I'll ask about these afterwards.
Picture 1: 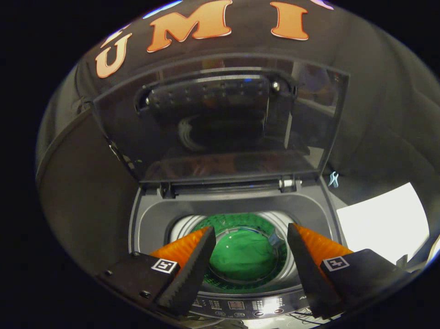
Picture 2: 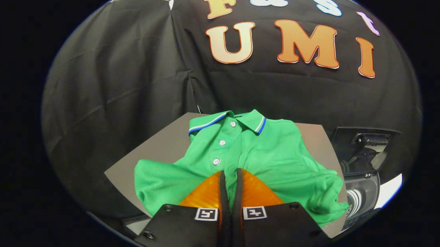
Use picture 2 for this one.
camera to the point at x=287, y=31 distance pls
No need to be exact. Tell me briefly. 50 cm, roughly.
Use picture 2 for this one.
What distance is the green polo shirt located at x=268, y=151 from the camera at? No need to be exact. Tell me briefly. About 18 cm from the camera.
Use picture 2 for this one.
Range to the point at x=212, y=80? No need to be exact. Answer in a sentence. I'd say 96 cm.
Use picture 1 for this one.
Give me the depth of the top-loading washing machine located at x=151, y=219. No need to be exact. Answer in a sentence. I'd say 25 cm.
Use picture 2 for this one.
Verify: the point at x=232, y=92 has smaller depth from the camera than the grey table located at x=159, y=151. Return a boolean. False
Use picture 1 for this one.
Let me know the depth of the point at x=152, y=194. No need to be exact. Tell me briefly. Close to 27 cm.
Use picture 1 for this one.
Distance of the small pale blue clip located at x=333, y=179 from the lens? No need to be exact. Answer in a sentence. It's roughly 85 cm from the lens.
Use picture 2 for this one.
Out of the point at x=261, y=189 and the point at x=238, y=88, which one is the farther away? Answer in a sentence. I think the point at x=238, y=88.
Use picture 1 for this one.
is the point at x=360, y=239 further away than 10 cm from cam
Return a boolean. True
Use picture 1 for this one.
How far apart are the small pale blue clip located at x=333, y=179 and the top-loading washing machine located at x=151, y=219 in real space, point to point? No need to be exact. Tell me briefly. approx 112 cm
